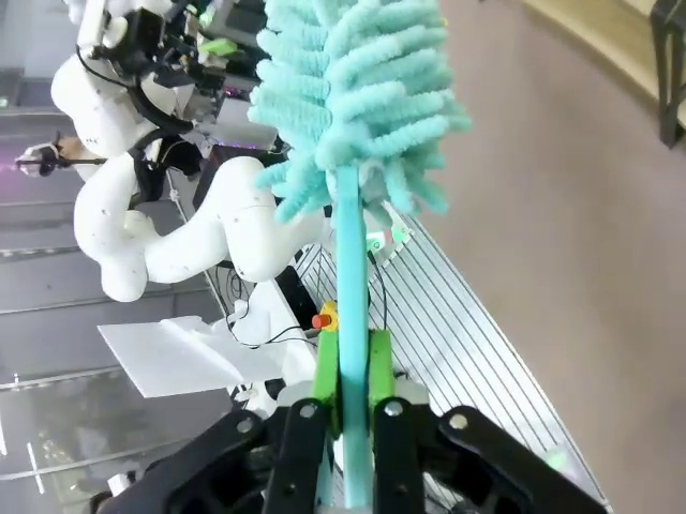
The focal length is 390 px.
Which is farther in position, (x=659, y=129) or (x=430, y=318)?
(x=430, y=318)

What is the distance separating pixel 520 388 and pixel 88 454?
284.6cm

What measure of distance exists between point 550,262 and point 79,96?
737mm

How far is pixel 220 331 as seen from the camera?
3.704 ft

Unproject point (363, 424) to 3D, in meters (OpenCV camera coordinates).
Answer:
(0.007, 0.054, 0.122)

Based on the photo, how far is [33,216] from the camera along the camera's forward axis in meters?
2.801

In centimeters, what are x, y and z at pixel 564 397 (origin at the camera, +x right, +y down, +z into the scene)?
(34.9, 21.1, 51.6)

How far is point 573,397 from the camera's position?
0.504 meters

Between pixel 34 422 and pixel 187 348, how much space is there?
7.047 ft

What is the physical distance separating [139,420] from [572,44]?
3.234 m

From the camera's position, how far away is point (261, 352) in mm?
1058

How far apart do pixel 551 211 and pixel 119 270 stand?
0.828m

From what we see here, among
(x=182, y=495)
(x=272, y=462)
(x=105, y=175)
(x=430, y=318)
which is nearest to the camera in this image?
(x=182, y=495)

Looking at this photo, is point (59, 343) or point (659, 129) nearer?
point (659, 129)

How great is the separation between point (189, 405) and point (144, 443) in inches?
20.75

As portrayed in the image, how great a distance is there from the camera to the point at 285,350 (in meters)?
1.089

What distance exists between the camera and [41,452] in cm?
186.7

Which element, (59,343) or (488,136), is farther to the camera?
(59,343)

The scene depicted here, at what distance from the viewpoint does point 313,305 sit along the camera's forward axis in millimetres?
1162

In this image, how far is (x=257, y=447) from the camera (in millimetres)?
96

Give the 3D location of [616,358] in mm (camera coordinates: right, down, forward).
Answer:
(401, 137, 455)

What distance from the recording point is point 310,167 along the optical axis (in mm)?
139

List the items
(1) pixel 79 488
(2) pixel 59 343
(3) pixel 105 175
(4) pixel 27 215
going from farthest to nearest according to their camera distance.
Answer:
(4) pixel 27 215
(2) pixel 59 343
(1) pixel 79 488
(3) pixel 105 175
